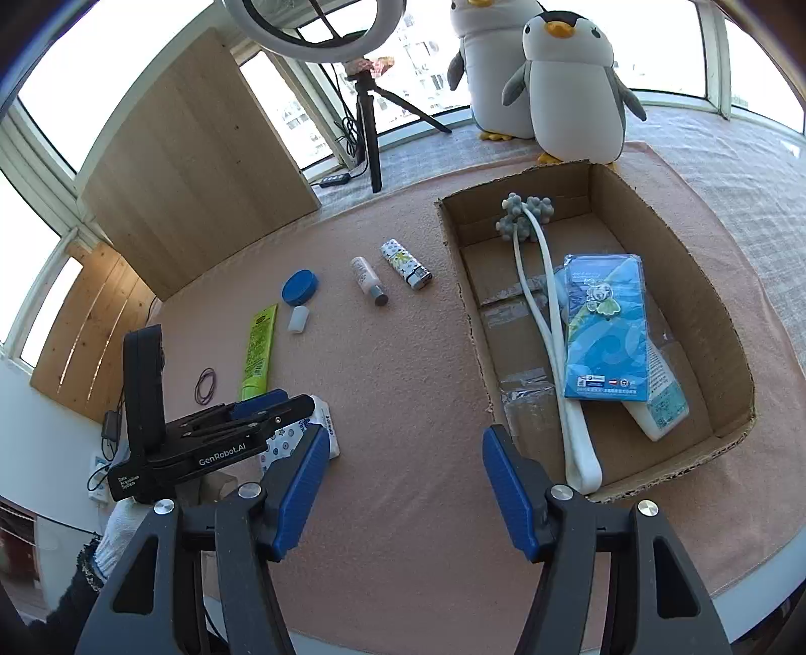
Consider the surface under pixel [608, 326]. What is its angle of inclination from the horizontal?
10 degrees
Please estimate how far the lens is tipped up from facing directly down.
40 degrees
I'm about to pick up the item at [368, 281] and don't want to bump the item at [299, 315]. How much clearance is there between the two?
6.9 cm
